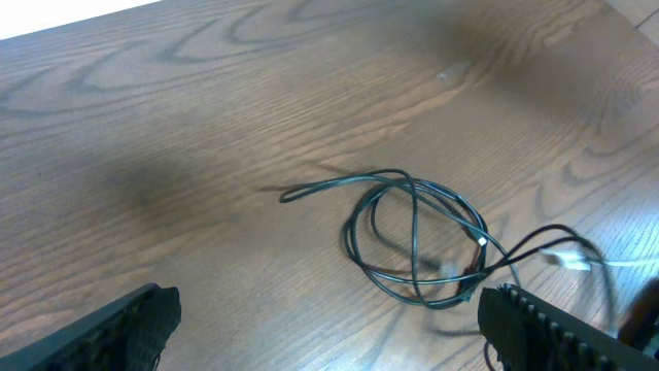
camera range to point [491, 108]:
532 millimetres
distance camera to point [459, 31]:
596 millimetres
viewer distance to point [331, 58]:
507 millimetres
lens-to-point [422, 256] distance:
406 millimetres
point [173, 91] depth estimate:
429 millimetres
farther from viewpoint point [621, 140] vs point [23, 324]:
point [621, 140]
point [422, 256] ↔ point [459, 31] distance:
426 millimetres
